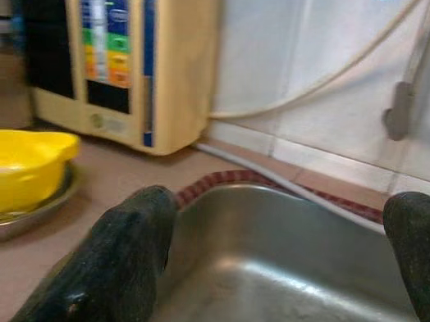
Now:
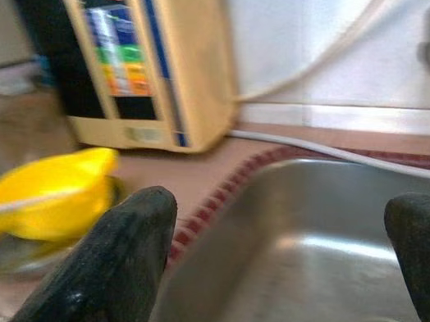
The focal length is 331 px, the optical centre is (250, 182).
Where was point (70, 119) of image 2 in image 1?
[34, 91]
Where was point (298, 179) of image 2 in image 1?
[252, 205]
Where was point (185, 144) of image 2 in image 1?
[150, 145]
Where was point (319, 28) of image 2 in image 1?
[302, 71]
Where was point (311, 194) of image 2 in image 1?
[261, 222]
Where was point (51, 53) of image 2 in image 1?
[32, 19]
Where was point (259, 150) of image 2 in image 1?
[222, 168]
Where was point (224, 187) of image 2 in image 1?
[181, 196]
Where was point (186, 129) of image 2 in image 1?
[155, 131]
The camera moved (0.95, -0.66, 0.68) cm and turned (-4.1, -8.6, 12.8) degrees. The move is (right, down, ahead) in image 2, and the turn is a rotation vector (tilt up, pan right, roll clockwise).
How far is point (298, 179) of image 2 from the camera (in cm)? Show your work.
Match in image 1: (252, 205)
Lens distortion: small
With the camera's turn undone = (252, 205) rotated by (4.1, 8.6, -12.8) degrees = (304, 175)
Parallax in x = 304 - 298 = 6 px, too small to triangulate
Depth by eye ≈ 45.6 cm
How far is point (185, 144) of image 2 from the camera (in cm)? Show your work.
Match in image 1: (150, 145)
Lens distortion: small
With the camera's turn undone = (150, 145) rotated by (4.1, 8.6, -12.8) degrees = (193, 140)
Parallax in x = 193 - 185 = 8 px, too small to triangulate
Depth by eye ≈ 42.7 cm
